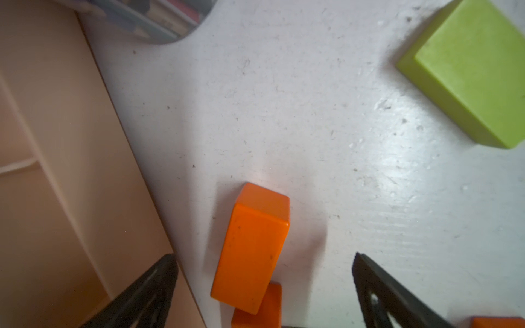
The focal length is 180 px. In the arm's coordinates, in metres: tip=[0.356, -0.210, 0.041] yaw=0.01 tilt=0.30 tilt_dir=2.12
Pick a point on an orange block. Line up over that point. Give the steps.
Orange block: pixel (251, 246)
Going straight down, the gripper lands at: (263, 264)
Error right in the picture ≈ -0.006 m
Error up in the picture ≈ 0.010 m
Picture right, in the arm's axes = (cos(yaw), sin(yaw)) = (cos(0.01), sin(0.01)) = (1.000, 0.010)
Picture up, in the arm's axes = (-sin(yaw), cos(yaw)) = (-0.010, 1.000)
Move = error right × picture right + error up × picture up = -0.006 × (1.000, 0.010) + 0.010 × (-0.010, 1.000) = (-0.006, 0.010) m
Target = tip + move = (0.356, -0.210) + (-0.006, 0.010) = (0.350, -0.200) m
Distance to move = √((-0.006)² + 0.010²) = 0.012 m
Lined up before the move (within 0.02 m)? 0.012 < 0.02, so yes
